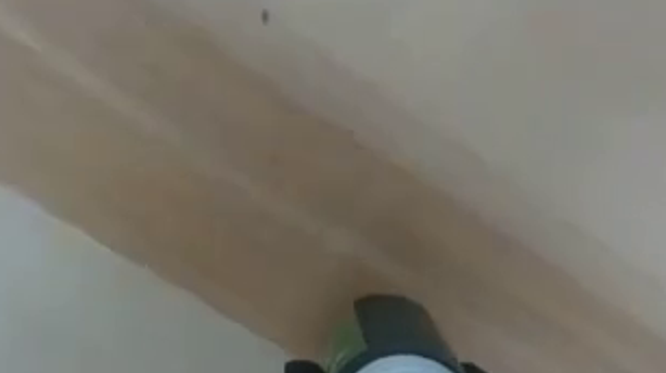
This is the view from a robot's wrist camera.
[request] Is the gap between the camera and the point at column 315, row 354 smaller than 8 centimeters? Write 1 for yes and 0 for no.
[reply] 0
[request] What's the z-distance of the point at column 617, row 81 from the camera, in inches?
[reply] Somewhere near 4.5 inches.
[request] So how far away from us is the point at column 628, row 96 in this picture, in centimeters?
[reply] Depth: 11.6 centimeters.
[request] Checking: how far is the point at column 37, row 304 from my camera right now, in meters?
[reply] I'd estimate 0.112 meters.
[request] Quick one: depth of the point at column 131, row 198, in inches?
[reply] The camera is 4.4 inches from the point at column 131, row 198.
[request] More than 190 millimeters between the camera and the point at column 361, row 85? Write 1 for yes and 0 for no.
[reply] 0
